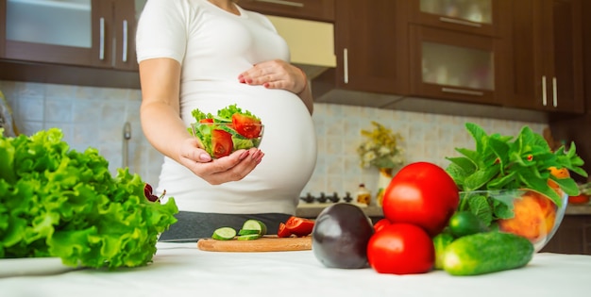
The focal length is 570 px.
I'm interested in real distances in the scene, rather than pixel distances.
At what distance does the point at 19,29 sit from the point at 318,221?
1.93m

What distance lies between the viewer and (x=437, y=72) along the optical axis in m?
2.92

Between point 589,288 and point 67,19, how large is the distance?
7.08 ft

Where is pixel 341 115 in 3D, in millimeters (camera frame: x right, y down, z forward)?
(238, -171, 2982)

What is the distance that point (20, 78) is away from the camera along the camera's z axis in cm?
238

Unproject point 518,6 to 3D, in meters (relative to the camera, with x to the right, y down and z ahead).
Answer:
(1.23, -0.79, 3.17)

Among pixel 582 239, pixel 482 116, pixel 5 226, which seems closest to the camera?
pixel 5 226

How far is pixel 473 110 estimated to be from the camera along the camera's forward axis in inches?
126

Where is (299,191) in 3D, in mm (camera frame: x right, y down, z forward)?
(10, 102, 1348)

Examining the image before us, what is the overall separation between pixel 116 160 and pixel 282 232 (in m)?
1.77

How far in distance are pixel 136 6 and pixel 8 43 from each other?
50 centimetres

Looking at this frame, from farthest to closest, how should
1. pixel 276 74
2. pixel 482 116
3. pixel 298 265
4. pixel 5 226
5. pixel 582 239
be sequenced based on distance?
pixel 482 116
pixel 582 239
pixel 276 74
pixel 298 265
pixel 5 226

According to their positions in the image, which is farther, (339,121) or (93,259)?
(339,121)

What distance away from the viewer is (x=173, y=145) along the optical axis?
1.01 metres

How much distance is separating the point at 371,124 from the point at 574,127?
1.32m

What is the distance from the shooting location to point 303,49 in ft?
8.16

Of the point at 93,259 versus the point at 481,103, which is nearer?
the point at 93,259

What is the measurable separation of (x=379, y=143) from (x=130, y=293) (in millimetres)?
2599

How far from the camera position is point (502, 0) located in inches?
122

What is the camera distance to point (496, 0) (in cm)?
308

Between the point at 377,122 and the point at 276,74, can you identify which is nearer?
the point at 276,74

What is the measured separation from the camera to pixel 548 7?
328cm

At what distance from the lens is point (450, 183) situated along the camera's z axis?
0.60 m
